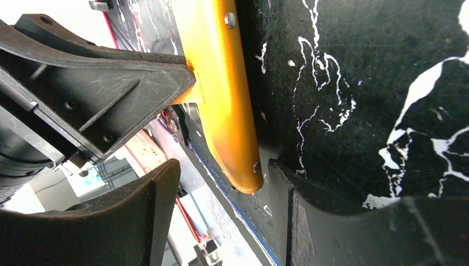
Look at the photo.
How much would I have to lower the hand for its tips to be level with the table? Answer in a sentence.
The tips are 2.8 cm up.
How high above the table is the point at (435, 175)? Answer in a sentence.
Its height is 0.0 cm.
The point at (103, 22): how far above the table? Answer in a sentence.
It's 2.6 cm up.
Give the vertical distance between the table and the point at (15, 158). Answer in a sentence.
It's 14.1 cm up.
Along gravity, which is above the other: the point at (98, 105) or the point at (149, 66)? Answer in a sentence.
The point at (98, 105) is higher.
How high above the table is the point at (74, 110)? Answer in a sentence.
Its height is 9.1 cm.
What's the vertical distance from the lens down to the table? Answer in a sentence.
The camera is at 7.0 cm.
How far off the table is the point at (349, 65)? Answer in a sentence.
Its height is 0.0 cm.
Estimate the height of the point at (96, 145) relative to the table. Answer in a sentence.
It's 9.0 cm up.
